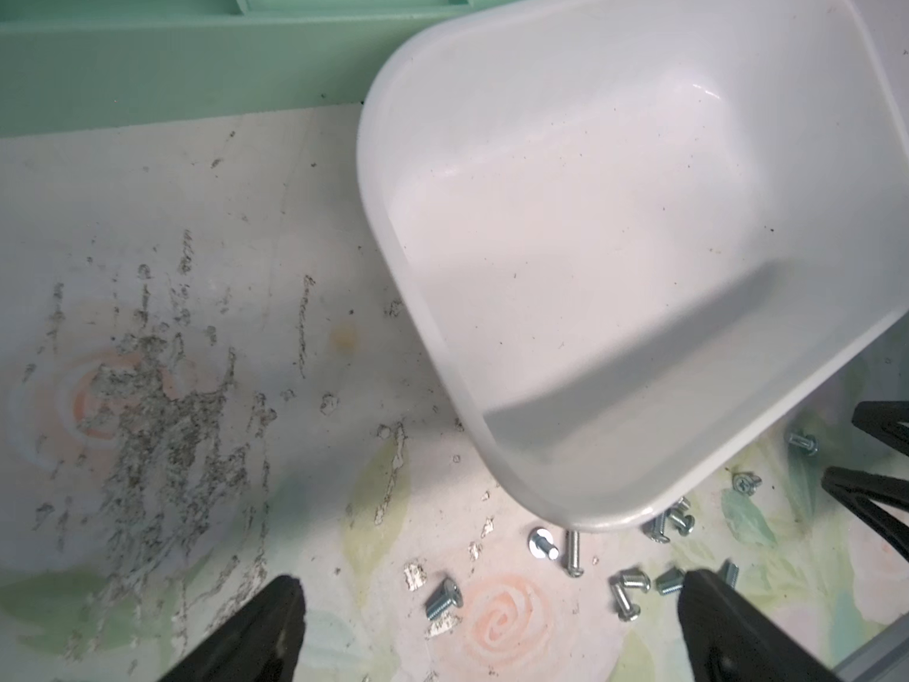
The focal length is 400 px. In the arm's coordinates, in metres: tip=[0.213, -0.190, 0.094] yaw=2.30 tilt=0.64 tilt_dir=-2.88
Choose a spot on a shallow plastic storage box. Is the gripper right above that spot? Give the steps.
Shallow plastic storage box: pixel (641, 189)
Where the gripper would land: (434, 488)
Offset right in the image ≈ 0.110 m
Offset up in the image ≈ 0.143 m
Image right, in the arm's axes = (cos(yaw), sin(yaw)) = (cos(2.30), sin(2.30)) = (-0.666, 0.746)
Image up, in the arm's axes = (-sin(yaw), cos(yaw)) = (-0.746, -0.666)
Move = offset right * image right + offset up * image up = 0.110 * (-0.666, 0.746) + 0.143 * (-0.746, -0.666) = (-0.180, -0.013) m
Target = tip + move = (0.213, -0.190) + (-0.180, -0.013) = (0.033, -0.203) m
Distance to move = sqrt((-0.180)^2 + (-0.013)^2) = 0.180 m
Lined up (within 0.02 m)? 0.180 >= 0.02, so no
